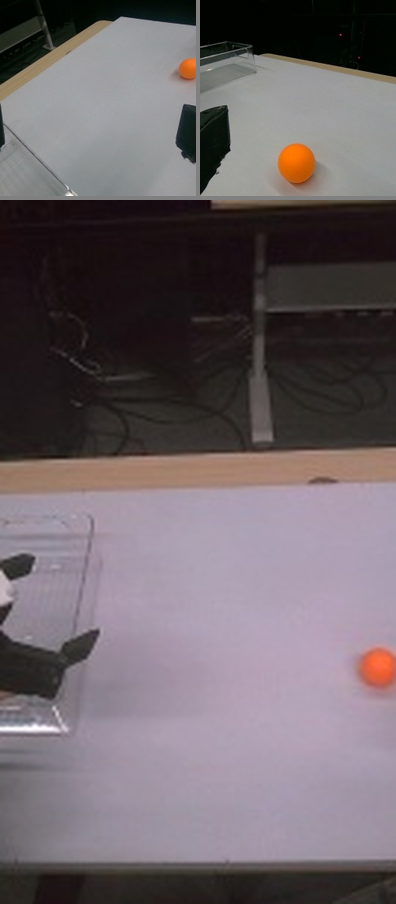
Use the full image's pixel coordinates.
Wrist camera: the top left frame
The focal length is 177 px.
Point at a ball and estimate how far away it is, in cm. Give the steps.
Location: (190, 68)
Opposite edges: (190, 58), (190, 79)
Size in the image = 79 − 58 = 21 px
Actual size ≈ 4.1 cm
Depth = focal length × actual size / size in the image = 177 × 4.1 / 21 = 34.6 cm
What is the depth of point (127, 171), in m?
0.251
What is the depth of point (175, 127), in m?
0.286
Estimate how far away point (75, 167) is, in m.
0.270
